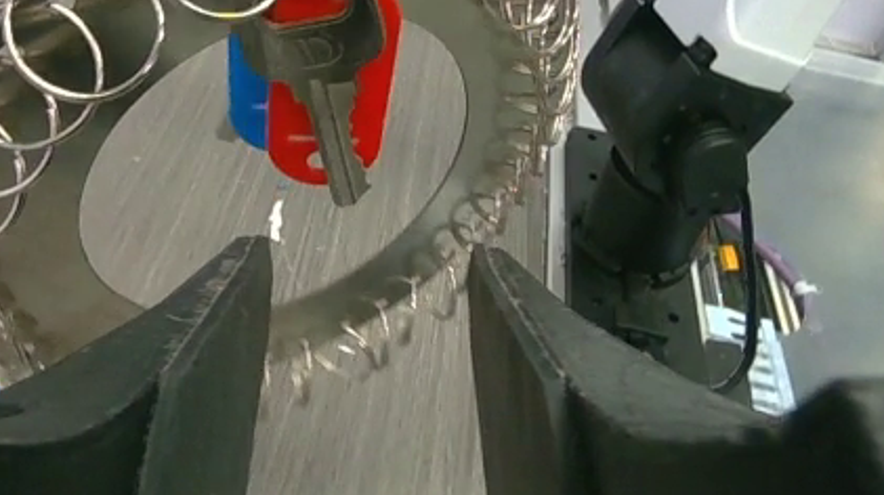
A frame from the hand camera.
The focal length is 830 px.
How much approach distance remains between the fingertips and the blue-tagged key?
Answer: 2.4 cm
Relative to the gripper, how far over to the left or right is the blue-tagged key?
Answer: 2.2 cm left
